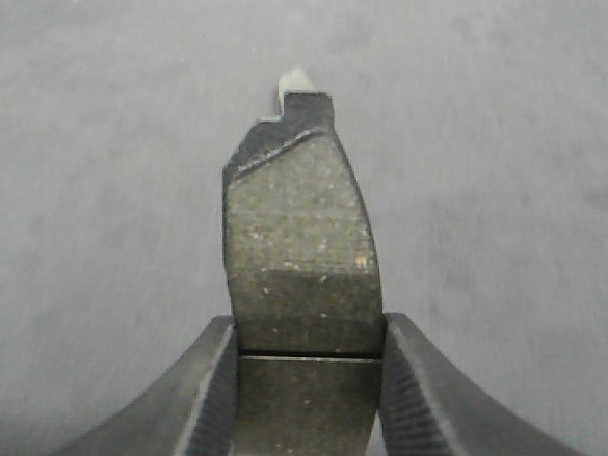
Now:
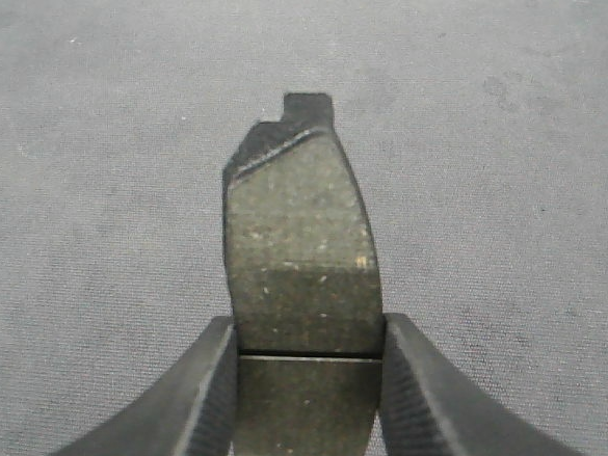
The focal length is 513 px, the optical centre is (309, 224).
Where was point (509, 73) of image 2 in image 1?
[473, 11]
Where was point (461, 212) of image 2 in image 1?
[431, 125]
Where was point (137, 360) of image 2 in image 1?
[151, 253]
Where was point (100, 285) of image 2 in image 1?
[114, 196]
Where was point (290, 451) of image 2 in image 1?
moved
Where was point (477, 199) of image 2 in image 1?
[444, 114]
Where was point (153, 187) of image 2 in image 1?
[157, 116]
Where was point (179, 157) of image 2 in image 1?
[179, 91]
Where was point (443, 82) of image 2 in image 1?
[414, 21]
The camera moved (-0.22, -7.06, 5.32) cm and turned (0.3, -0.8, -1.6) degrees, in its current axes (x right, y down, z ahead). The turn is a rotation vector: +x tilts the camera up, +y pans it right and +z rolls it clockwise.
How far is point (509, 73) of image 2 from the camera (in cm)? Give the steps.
In image 1: (473, 11)
Lens distortion: small
Corrected for the turn = (473, 11) rotated by (-0.3, 0.8, 1.6) degrees = (486, 18)
Parallax in y = 18 − 73 = -55 px
Pixels from centre = 18 − 224 = -206 px
Depth = (focal length × move down − pixels from centre × move ahead) / parallax = (513 × (-7.06) − (-206) × 5.32) / (-55) = (-3621.78 − (-1095.92)) / (-55) = -2525.86 / (-55) = 45.9 cm
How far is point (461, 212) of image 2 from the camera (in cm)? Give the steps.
In image 1: (431, 125)
Lens distortion: small
Corrected for the turn = (431, 125) rotated by (-0.3, 0.8, 1.6) degrees = (441, 131)
Parallax in y = 131 − 212 = -81 px
Pixels from centre = 131 − 224 = -93 px
Depth = (focal length × move down − pixels from centre × move ahead) / parallax = (513 × (-7.06) − (-93) × 5.32) / (-81) = (-3621.78 − (-494.76)) / (-81) = -3127.02 / (-81) = 38.6 cm
